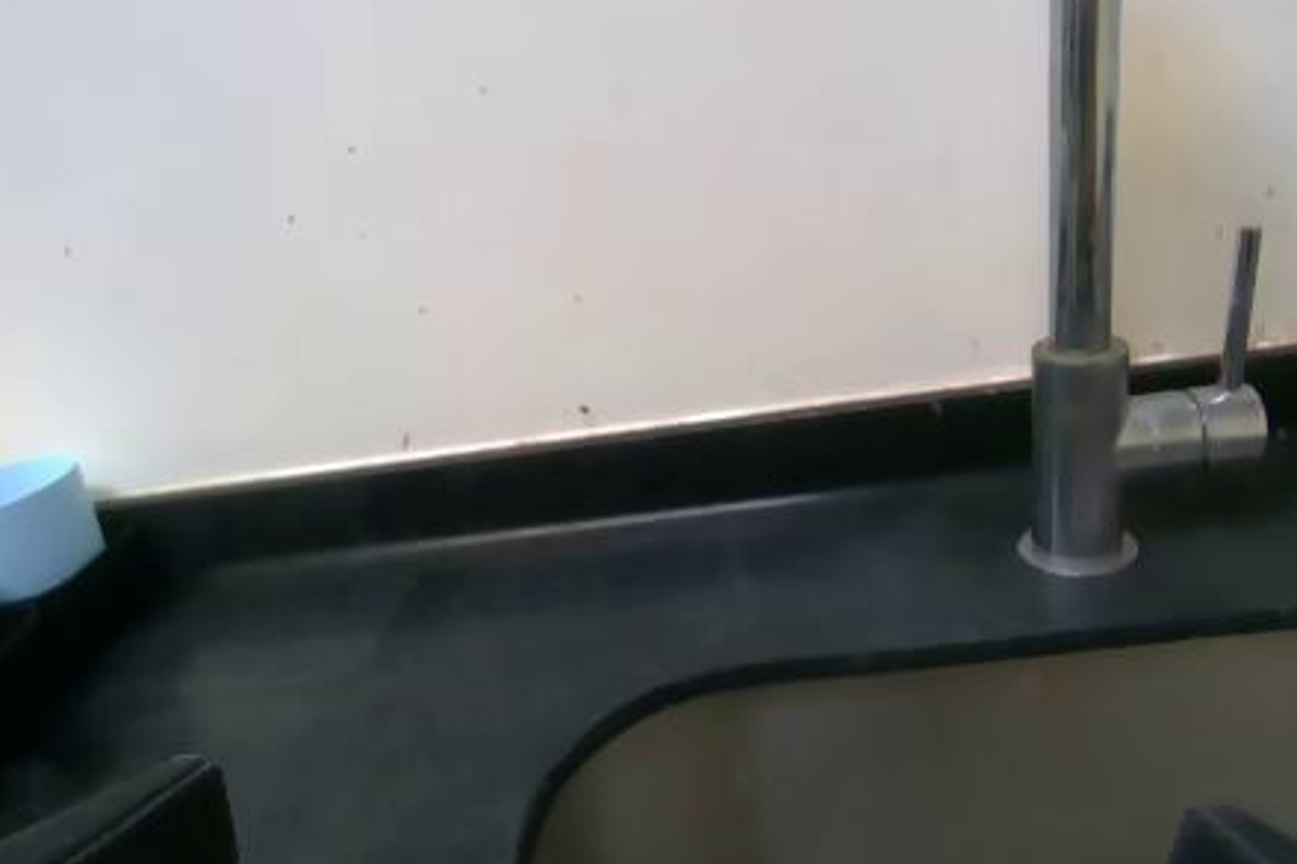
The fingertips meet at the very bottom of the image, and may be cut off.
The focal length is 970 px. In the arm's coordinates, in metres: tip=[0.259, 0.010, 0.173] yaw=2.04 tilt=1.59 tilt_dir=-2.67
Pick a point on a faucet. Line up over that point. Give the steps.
Faucet: pixel (1109, 432)
Going straight down, the gripper lands: below the picture
Error right in the picture ≈ 0.136 m
Error up in the picture ≈ 0.275 m
Picture right, in the arm's axes = (cos(yaw), sin(yaw)) = (cos(2.04), sin(2.04)) = (-0.452, 0.892)
Picture up, in the arm's axes = (-sin(yaw), cos(yaw)) = (-0.892, -0.452)
Move = error right × picture right + error up × picture up = 0.136 × (-0.452, 0.892) + 0.275 × (-0.892, -0.452) = (-0.307, -0.003) m
Target = tip + move = (0.259, 0.010) + (-0.307, -0.003) = (-0.048, 0.007) m
Length of the move = √((-0.307)² + (-0.003)²) = 0.307 m
Lined up before moving (within 0.02 m)? 0.307 ≥ 0.02, so no
